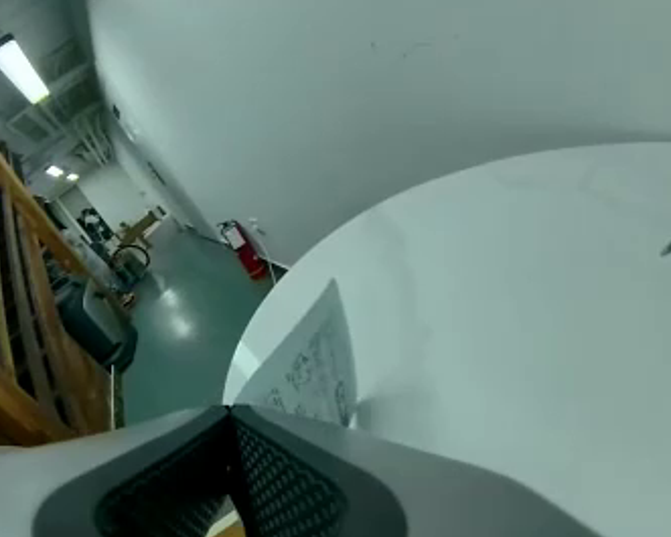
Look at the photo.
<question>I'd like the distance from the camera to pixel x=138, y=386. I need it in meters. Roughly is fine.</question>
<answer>Roughly 1.55 m.</answer>
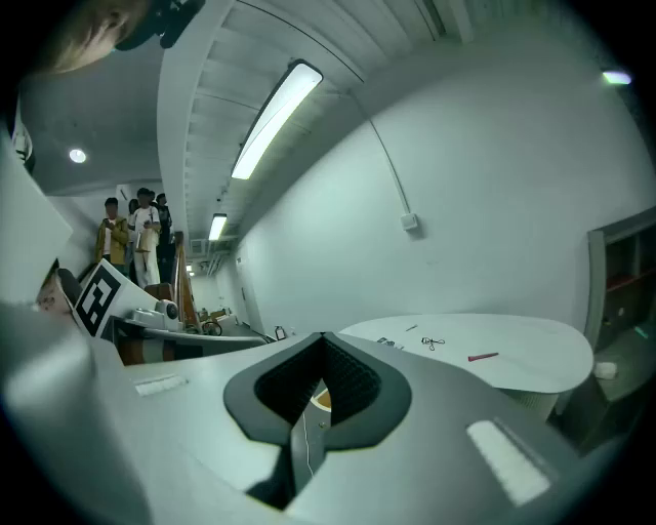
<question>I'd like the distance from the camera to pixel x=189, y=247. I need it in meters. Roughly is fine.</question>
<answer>Roughly 2.99 m.</answer>
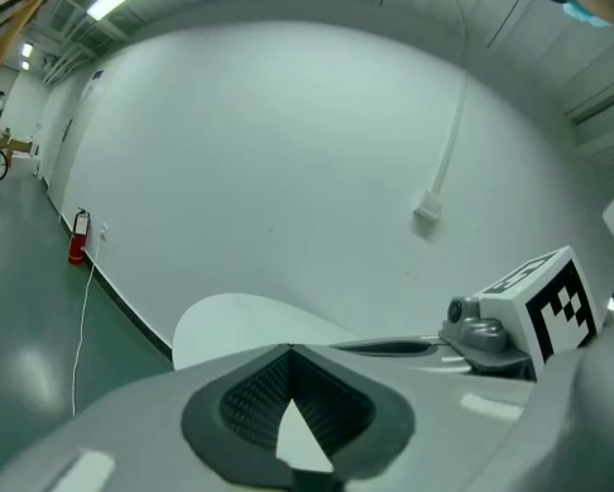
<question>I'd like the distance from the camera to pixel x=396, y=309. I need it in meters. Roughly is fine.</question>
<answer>Roughly 0.72 m.</answer>
